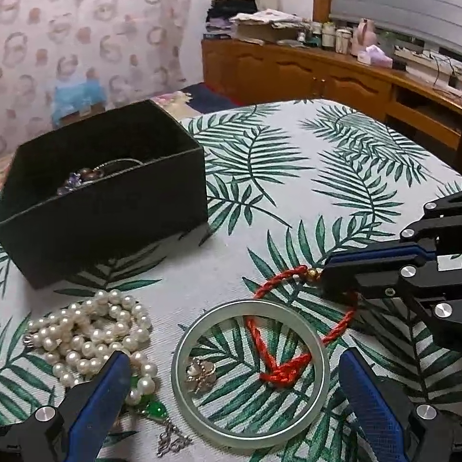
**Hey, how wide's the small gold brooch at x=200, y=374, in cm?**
1.4 cm

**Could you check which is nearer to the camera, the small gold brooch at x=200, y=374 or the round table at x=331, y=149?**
The small gold brooch

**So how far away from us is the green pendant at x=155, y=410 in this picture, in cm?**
11.5 cm

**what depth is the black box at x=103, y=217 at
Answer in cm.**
14.8 cm

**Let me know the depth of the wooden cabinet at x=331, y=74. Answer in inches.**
43.3 in

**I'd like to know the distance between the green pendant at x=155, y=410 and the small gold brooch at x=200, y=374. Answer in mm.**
26 mm

